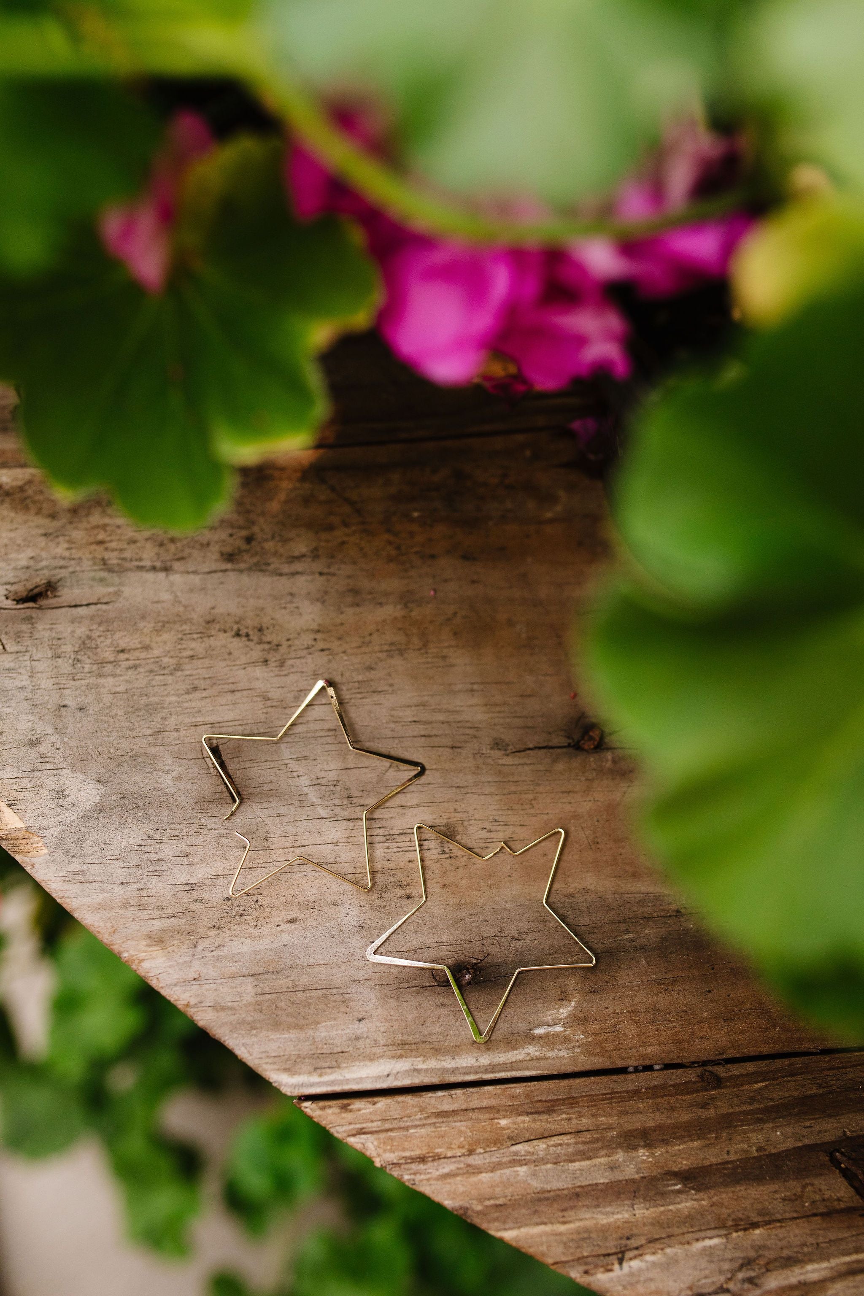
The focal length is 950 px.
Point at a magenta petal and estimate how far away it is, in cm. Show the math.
Pixel: (155, 205)
Endpoints: (128, 271), (193, 113)
Size in pixels = sqrt((193 - 128)^2 + (271 - 113)^2) = 171 px
Real size: about 3.7 cm
Depth = focal length * real size / size in pixels = 950 * 3.7 / 171 = 20.6 cm
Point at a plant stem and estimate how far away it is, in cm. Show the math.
Pixel: (446, 209)
Endpoints: (263, 96), (741, 205)
Size in pixels = sqrt((741 - 263)^2 + (205 - 96)^2) = 490 px
Real size: about 8.0 cm
Depth = focal length * real size / size in pixels = 950 * 8.0 / 490 = 15.5 cm
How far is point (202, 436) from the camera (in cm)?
23.9
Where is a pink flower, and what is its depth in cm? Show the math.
Pixel: (531, 283)
Endpoints: (302, 217), (730, 255)
Size in pixels = sqrt((730 - 302)^2 + (255 - 217)^2) = 430 px
Real size: about 9.4 cm
Depth = focal length * real size / size in pixels = 950 * 9.4 / 430 = 20.8 cm
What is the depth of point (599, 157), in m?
0.152
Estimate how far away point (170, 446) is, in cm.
23.9
